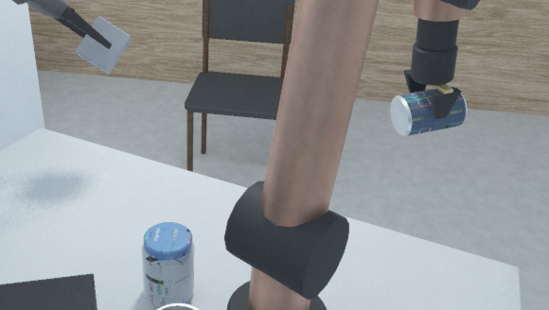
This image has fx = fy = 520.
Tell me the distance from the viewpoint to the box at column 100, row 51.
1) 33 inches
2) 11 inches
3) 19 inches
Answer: 1) 33 inches
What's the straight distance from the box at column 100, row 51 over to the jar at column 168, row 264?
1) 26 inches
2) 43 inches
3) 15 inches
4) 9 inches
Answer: 3) 15 inches
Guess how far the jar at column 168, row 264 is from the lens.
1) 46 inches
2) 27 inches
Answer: 2) 27 inches
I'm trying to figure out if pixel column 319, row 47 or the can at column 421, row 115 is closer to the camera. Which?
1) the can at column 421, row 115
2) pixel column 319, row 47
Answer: 2) pixel column 319, row 47
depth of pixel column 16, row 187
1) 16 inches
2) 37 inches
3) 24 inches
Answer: 2) 37 inches
